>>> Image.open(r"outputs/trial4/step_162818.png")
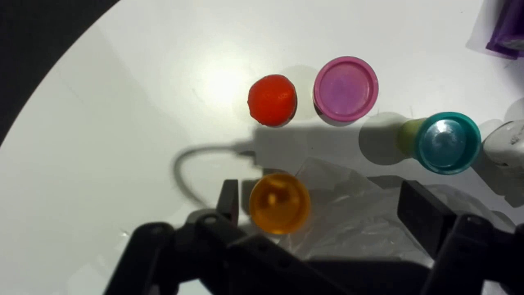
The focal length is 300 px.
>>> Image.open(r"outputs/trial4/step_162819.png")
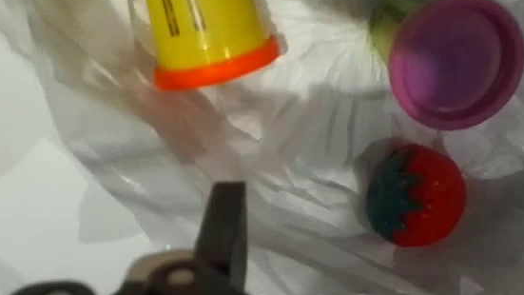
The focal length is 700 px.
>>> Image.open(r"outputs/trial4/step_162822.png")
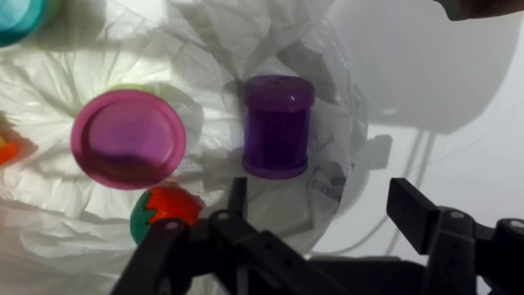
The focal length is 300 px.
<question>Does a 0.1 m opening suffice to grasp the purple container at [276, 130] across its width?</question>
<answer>Yes</answer>
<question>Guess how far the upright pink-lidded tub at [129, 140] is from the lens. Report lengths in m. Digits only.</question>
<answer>0.147</answer>
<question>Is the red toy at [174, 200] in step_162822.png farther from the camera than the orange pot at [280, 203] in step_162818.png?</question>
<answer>No</answer>
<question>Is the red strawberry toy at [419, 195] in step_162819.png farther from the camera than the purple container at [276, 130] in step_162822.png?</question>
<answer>Yes</answer>
